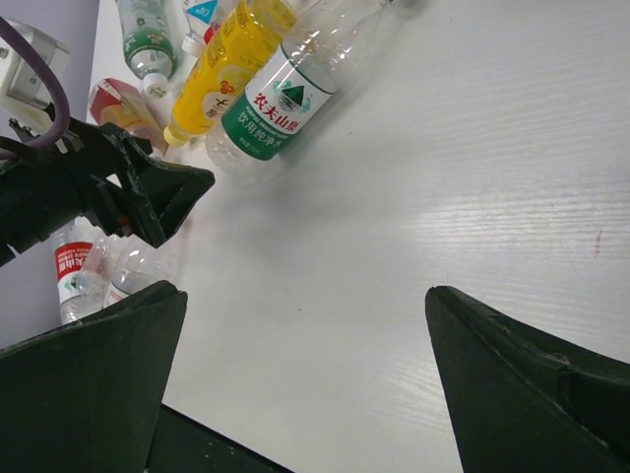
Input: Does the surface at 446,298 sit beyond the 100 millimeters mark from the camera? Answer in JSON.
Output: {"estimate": true}
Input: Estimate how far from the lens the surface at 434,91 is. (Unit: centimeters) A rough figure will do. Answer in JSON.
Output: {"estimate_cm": 32}
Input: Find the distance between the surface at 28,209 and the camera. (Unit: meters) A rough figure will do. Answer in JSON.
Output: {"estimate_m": 0.28}
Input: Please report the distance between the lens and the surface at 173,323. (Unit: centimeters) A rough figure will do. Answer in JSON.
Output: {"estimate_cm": 14}
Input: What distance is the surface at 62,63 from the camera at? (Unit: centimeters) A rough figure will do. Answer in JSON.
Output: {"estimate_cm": 25}
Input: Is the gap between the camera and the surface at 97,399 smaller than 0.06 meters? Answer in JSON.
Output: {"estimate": false}
